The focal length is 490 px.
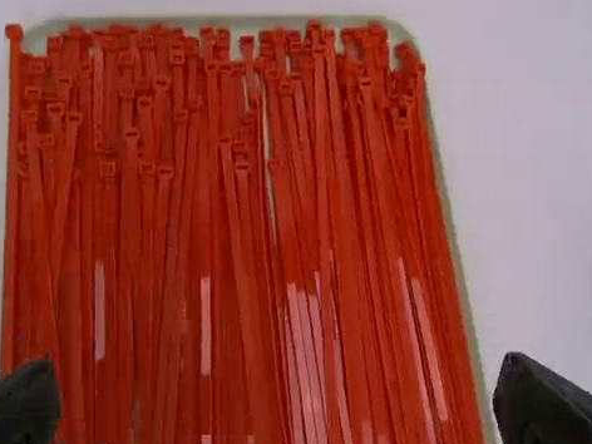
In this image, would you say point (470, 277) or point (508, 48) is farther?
point (508, 48)

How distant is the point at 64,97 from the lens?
0.284 meters

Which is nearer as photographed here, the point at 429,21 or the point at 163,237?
the point at 163,237

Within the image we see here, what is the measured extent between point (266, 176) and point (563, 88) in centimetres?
23.4

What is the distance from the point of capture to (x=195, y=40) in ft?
1.022

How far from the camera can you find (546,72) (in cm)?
36.2

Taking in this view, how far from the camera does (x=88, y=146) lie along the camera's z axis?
0.283 meters

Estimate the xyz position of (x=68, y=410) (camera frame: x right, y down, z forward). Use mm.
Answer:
(-117, 97, 249)

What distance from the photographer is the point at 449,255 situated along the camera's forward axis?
0.305m

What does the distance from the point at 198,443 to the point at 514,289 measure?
21.2cm

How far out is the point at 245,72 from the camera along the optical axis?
0.313 m

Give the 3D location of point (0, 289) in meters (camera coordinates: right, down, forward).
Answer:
(-0.162, 0.037, 0.261)

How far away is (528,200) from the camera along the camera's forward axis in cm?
33.4

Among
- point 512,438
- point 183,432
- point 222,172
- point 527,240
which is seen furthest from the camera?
point 527,240

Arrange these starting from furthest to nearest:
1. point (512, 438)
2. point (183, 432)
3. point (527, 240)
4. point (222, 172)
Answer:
point (527, 240) → point (222, 172) → point (183, 432) → point (512, 438)

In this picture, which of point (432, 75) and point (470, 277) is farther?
point (432, 75)

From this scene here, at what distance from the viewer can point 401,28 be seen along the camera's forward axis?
335 mm

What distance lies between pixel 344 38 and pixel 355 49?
0.011 metres

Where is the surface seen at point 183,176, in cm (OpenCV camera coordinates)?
(-6.7, -2.7, 28.7)

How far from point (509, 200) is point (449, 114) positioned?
0.231ft

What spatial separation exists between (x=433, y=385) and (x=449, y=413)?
17 millimetres

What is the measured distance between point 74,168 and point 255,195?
106mm

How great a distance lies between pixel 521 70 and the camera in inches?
14.11
